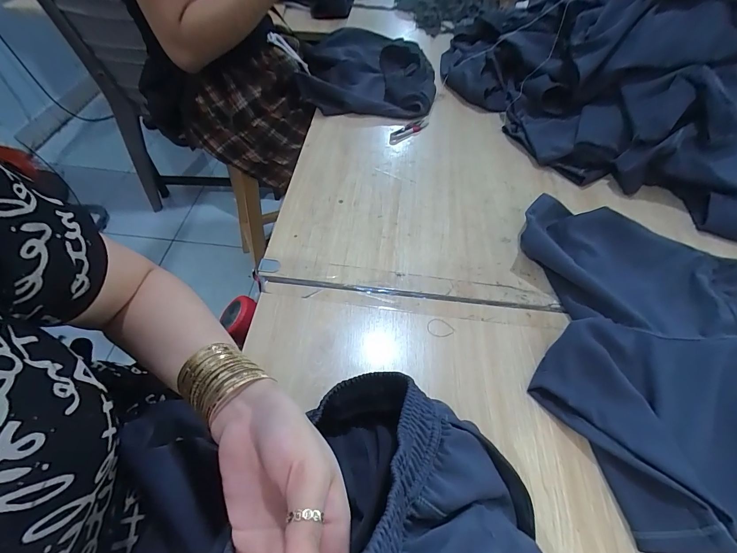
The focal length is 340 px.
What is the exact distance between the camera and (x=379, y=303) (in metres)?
0.449

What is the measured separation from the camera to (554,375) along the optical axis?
1.264 ft

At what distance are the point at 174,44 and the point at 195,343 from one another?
22.12 inches

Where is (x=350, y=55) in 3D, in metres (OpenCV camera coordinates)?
(-0.043, -0.535, 0.830)

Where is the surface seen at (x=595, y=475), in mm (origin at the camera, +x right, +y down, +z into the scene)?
(226, 198, 340)

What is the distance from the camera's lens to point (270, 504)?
0.197 meters

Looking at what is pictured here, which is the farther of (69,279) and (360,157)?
(360,157)

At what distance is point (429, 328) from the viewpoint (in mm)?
429

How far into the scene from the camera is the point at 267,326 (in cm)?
41.8

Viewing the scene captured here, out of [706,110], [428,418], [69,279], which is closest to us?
[69,279]

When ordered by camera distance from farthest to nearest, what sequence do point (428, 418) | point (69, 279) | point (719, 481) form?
point (719, 481) → point (428, 418) → point (69, 279)

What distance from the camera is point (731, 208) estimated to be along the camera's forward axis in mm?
538

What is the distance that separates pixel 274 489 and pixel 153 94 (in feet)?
2.935

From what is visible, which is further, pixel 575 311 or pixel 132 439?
pixel 575 311

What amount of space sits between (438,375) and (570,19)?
2.366 ft

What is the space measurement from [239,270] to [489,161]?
1.146 m

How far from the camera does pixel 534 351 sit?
416mm

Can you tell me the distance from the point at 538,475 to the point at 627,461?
0.085 m

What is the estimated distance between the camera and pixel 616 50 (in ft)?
1.912

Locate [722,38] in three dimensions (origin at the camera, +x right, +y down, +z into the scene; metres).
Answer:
(0.541, -0.363, 0.523)

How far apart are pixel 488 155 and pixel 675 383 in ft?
1.485

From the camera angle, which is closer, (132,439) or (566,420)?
(132,439)

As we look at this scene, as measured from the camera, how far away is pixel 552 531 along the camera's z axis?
1.040 ft
